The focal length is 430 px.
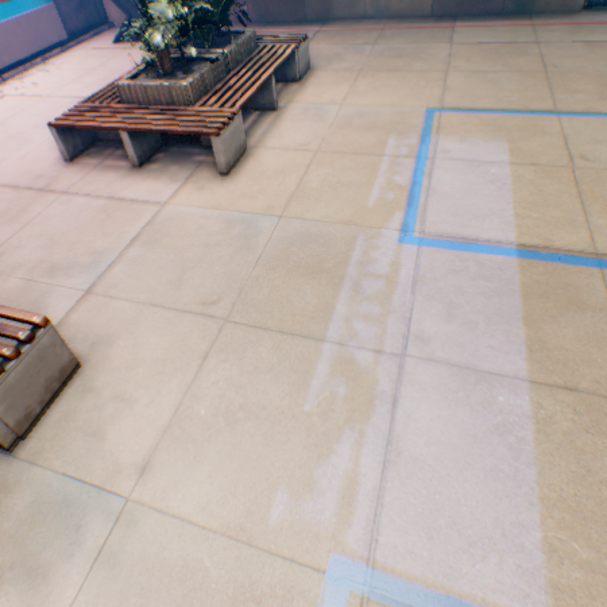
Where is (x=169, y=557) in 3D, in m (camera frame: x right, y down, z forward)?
(-0.77, 1.42, 2.60)

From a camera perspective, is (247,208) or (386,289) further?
(247,208)

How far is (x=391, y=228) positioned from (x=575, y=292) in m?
1.66

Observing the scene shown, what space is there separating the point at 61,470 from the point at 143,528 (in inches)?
29.6

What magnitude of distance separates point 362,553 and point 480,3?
35.6 feet

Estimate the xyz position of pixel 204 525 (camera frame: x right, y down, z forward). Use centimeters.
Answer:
(-60, 129, 270)

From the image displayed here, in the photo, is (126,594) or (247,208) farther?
(247,208)

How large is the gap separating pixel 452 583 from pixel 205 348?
2.19 metres

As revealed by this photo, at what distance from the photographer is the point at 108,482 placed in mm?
2898

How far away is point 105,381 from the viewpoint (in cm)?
341

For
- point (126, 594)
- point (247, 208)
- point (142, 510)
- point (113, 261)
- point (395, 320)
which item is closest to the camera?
point (126, 594)

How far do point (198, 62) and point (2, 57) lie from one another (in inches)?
239

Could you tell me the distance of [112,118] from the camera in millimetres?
5509

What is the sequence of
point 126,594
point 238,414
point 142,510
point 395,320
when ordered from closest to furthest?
point 126,594, point 142,510, point 238,414, point 395,320

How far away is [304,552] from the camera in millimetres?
2585

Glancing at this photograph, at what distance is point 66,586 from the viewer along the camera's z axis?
8.32 feet

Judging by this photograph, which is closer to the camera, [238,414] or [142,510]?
[142,510]

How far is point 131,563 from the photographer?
2.59 meters

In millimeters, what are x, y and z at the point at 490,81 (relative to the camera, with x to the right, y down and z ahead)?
(2983, -3575, 6714)

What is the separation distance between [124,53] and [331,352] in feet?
33.0

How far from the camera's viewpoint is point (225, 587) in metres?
2.50

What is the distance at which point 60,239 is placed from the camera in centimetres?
472

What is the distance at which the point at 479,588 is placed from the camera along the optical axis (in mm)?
2443
